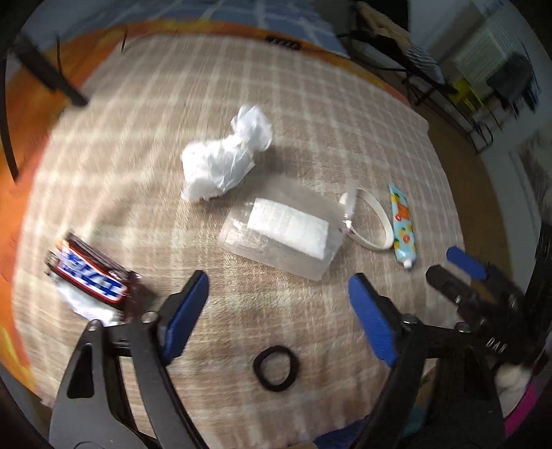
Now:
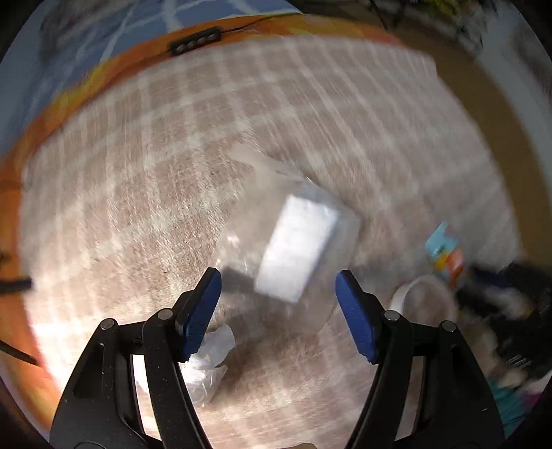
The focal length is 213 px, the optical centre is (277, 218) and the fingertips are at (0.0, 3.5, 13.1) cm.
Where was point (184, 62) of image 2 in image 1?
[278, 49]
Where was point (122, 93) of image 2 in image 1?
[235, 42]
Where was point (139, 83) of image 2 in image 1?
[248, 44]
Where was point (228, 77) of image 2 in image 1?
[300, 71]
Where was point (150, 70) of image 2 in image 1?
[256, 42]
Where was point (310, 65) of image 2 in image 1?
[346, 87]
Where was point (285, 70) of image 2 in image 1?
[331, 83]
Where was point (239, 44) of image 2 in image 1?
[310, 58]
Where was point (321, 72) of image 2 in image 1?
[349, 92]
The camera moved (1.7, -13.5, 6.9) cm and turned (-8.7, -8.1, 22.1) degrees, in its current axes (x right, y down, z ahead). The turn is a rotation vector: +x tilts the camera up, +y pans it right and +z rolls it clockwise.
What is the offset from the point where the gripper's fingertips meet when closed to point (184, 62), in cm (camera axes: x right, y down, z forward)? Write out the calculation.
Same point in image 1: (278, 49)
Lens distortion: too large to triangulate
Depth by eye ≈ 15.0 cm
Right of the camera ≈ -8.9 cm
Down from the camera ≈ -15.1 cm
Offset = (right, down, depth) - fingertips = (-8.9, -15.1, 15.0) - (0.0, 3.5, 13.1) = (-8.9, -18.6, 1.9) cm
Between the fingers? no
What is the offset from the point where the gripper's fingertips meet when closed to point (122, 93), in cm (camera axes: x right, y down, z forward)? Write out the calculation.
Same point in image 1: (235, 42)
Lens distortion: too large to triangulate
Depth by eye ≈ 13.7 cm
Right of the camera ≈ -14.9 cm
Down from the camera ≈ -12.1 cm
Offset = (right, down, depth) - fingertips = (-14.9, -12.1, 13.7) - (0.0, 3.5, 13.1) = (-14.9, -15.6, 0.6) cm
Between the fingers? no
